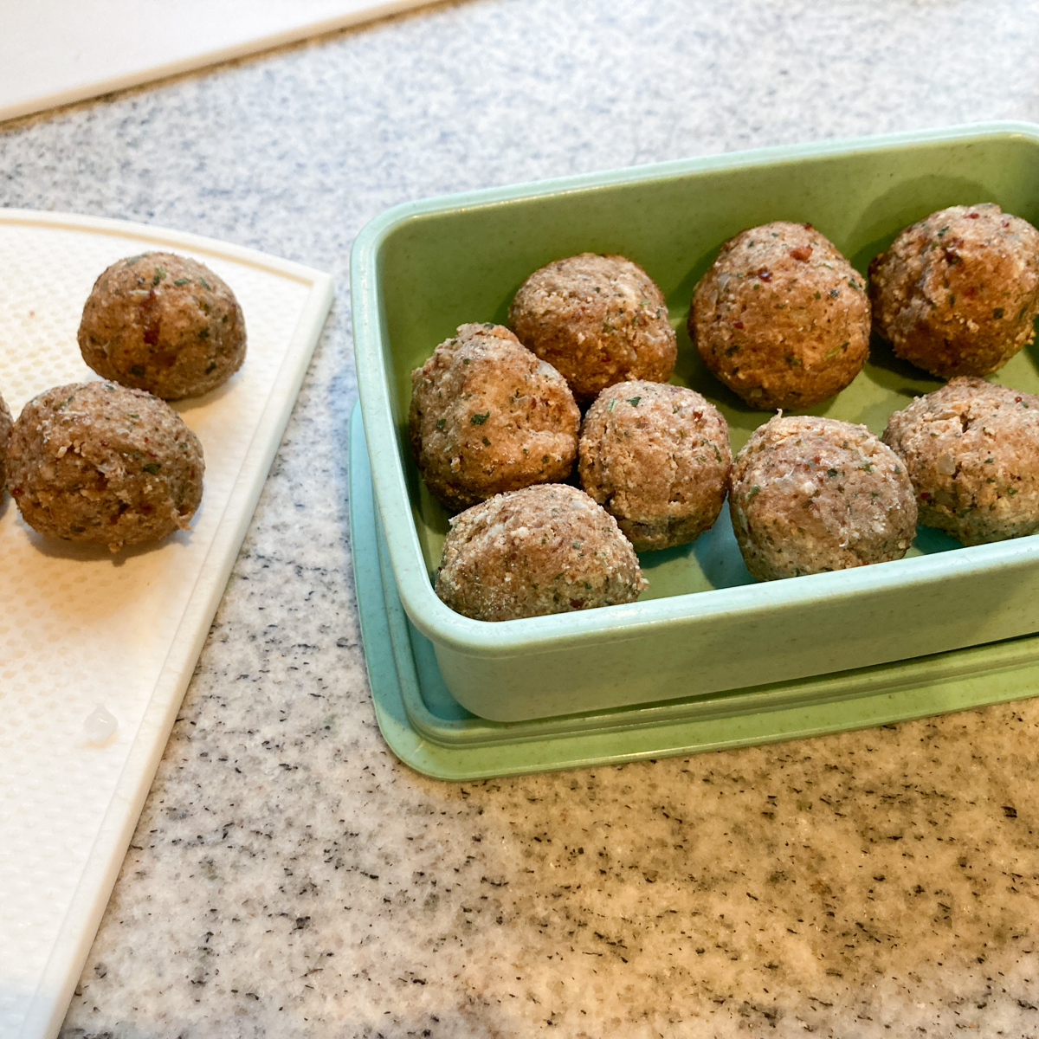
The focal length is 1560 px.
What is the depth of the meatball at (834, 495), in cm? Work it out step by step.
Edges: (729, 498), (915, 498)
Actual span: about 3.9 cm
Span in the image = 915 - 729 = 186 px
Depth = focal length * actual span / span in the image = 1560 * 3.9 / 186 = 32.7 cm
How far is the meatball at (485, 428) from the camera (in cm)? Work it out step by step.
Edges: (465, 323), (464, 509)
Actual span: about 4.1 cm
Span in the image = sqrt((465 - 464)^2 + (509 - 323)^2) = 186 px
Depth = focal length * actual span / span in the image = 1560 * 4.1 / 186 = 34.4 cm
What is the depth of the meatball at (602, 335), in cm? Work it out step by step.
Edges: (508, 327), (671, 327)
Actual span: about 3.8 cm
Span in the image = 671 - 508 = 163 px
Depth = focal length * actual span / span in the image = 1560 * 3.8 / 163 = 36.4 cm
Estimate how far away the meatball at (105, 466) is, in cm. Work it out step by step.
Edges: (7, 466), (204, 466)
Actual span: about 4.4 cm
Span in the image = 204 - 7 = 197 px
Depth = focal length * actual span / span in the image = 1560 * 4.4 / 197 = 34.8 cm
